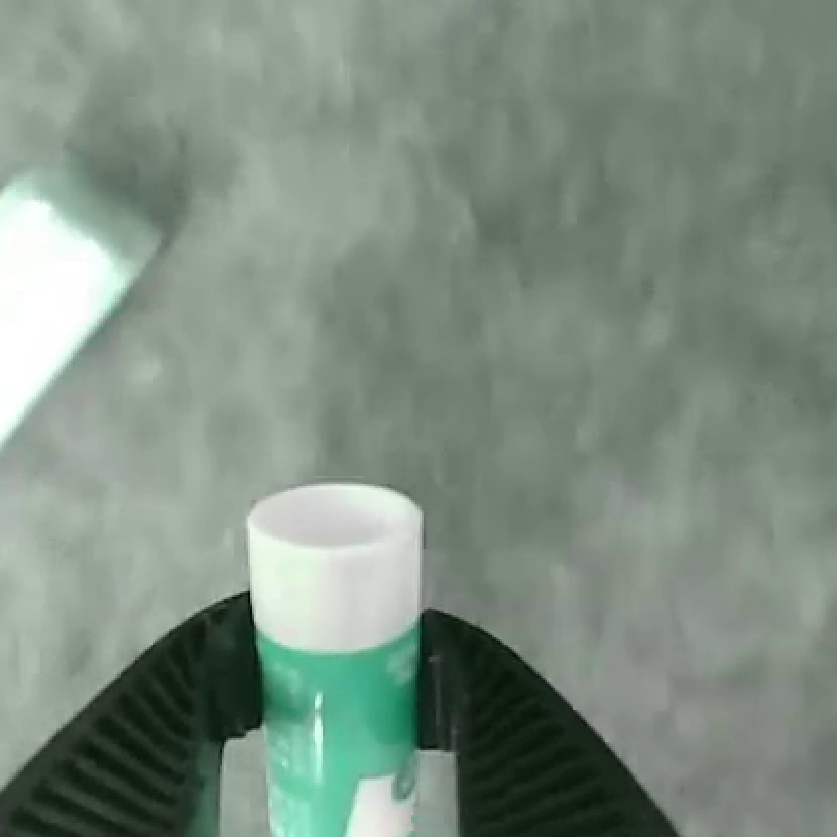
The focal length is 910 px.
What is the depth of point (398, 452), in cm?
14.1
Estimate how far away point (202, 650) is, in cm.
11.8
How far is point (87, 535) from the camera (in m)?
0.153
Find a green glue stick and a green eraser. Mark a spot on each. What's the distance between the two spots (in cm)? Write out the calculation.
Green glue stick: at (353, 757), depth ~ 11.9 cm
Green eraser: at (59, 251), depth ~ 12.9 cm
Difference across the image ~ 8.0 cm
Depth difference = 12.9 - 11.9 = 1.0 cm
Total distance = sqrt(difference across the image**2 + depth difference**2) = sqrt(8.0**2 + 1.0**2) = 8.1 cm
